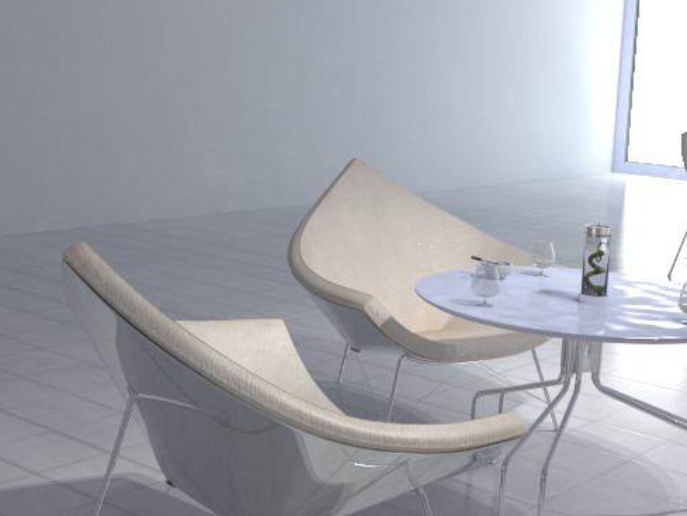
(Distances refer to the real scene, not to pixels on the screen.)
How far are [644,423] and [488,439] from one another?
1823mm

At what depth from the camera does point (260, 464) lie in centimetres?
218

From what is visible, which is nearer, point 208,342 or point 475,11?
point 208,342

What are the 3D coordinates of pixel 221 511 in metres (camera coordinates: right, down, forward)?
(-0.23, 0.47, 2.35)

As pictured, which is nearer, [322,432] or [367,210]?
[322,432]

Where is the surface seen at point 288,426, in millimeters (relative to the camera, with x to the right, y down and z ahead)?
(-91, 278, 2084)

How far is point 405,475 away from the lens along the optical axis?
87.8 inches

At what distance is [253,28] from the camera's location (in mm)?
7945

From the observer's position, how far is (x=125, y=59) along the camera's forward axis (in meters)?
7.15

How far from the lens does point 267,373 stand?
2852mm

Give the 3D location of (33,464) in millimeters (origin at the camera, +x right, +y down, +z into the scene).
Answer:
(-807, 535, 3257)

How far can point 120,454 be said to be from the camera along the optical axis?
3.37m

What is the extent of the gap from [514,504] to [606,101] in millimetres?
9099

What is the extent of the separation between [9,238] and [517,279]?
4.00m

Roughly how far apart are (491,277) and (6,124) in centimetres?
433

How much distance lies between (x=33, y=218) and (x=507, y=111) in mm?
4891

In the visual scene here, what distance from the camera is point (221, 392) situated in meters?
2.09

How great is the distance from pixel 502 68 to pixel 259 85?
9.70 feet

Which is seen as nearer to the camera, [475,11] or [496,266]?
[496,266]

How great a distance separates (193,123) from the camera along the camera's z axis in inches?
301

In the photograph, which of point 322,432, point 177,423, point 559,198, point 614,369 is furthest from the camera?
point 559,198

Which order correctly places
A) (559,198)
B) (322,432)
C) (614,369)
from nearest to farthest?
(322,432), (614,369), (559,198)

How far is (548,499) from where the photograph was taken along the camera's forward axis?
323cm
